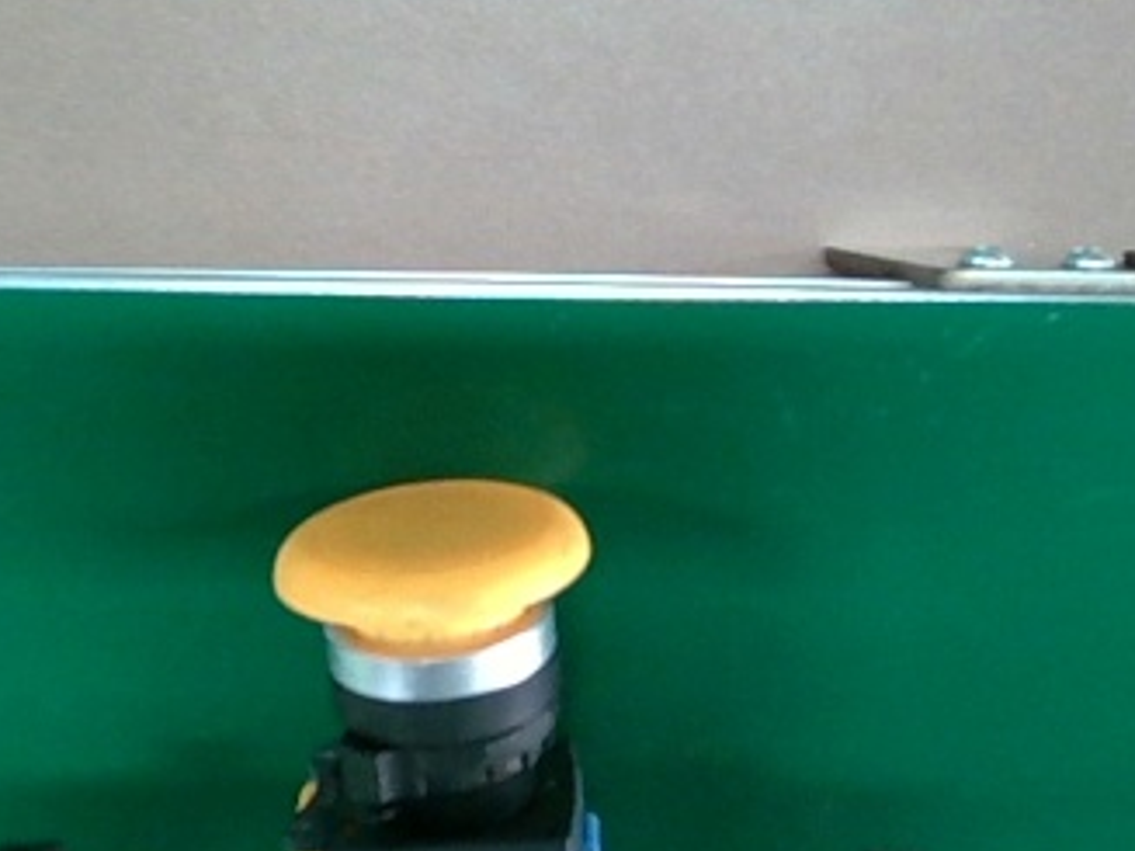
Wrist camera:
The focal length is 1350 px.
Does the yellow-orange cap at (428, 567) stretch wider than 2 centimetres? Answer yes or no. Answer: Yes.
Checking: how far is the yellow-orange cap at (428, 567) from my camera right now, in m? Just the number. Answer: 0.166
